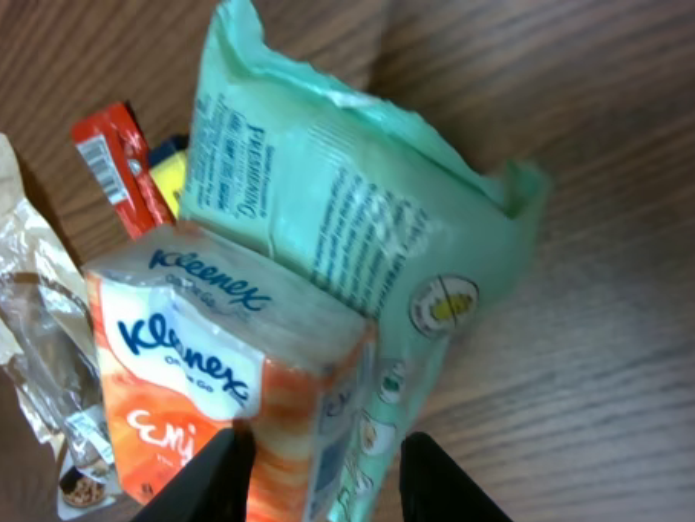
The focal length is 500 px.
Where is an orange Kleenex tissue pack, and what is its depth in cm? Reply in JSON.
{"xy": [234, 349], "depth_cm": 8.5}
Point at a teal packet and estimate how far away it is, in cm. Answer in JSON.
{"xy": [329, 182], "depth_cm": 8.7}
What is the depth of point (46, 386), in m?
0.29
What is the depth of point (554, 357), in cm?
20.1
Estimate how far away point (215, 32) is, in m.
0.10
